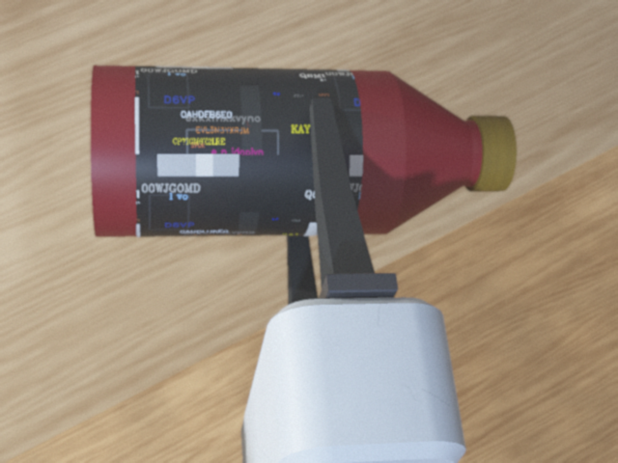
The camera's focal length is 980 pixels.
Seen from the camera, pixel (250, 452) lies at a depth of 0.33 metres.
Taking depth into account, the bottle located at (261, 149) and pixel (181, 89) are 0.04 metres apart.
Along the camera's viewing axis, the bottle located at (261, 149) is 0.34 metres out.
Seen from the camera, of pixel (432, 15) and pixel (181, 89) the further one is pixel (432, 15).
